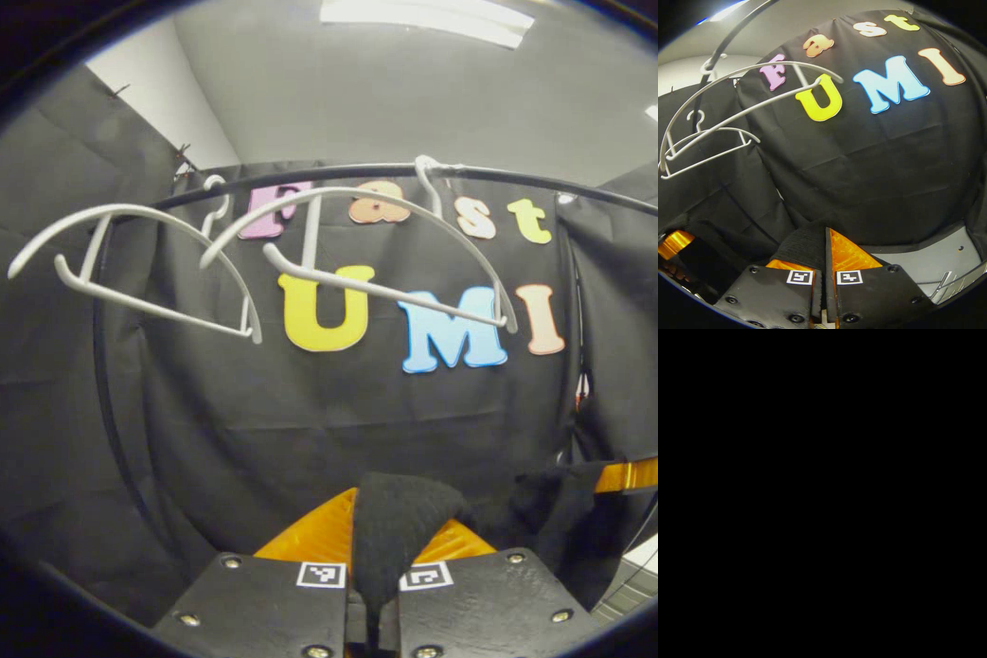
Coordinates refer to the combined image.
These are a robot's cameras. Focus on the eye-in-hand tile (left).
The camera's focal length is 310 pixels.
<question>Which lies at the greater depth: the clothes rail located at <372, 170> or point <527, 270>?</question>
<answer>Point <527, 270> sits farther back.</answer>
<question>Which is closest to the camera between point <232, 480> and point <231, 134>?</question>
<answer>The nearer one is point <232, 480>.</answer>
<question>Given point <239, 436> and point <332, 265>, return the one closer to the camera.</question>
<answer>I'd say point <239, 436>.</answer>
<question>Depth of point <374, 455> from the viewer?</question>
<answer>Around 79.6 centimetres.</answer>
<question>Report the depth value at point <480, 474>.</question>
<answer>I'd say 73.8 centimetres.</answer>
